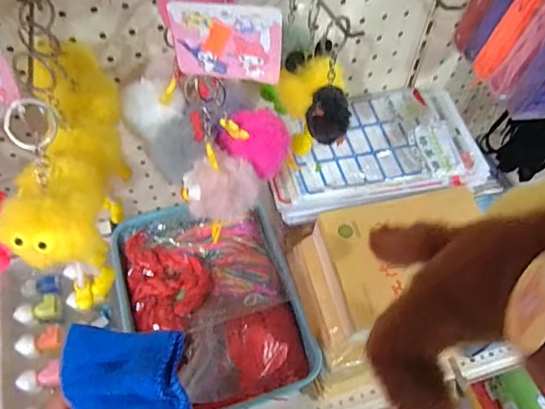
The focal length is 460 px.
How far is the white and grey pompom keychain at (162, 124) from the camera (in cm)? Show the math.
Edge pixels: (133, 81), (191, 168)
Actual span ≈ 8.6 cm
Apparent span = √((191 - 133)² + (168 - 81)²) = 105 px
Depth = focal length · actual span / apparent span = 460 · 8.6 / 105 = 37.7 cm
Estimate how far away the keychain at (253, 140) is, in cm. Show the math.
Edge pixels: (227, 117), (286, 161)
Actual span ≈ 6.1 cm
Apparent span = √((286 - 227)² + (161 - 117)²) = 74 px
Depth = focal length · actual span / apparent span = 460 · 6.1 / 74 = 37.9 cm
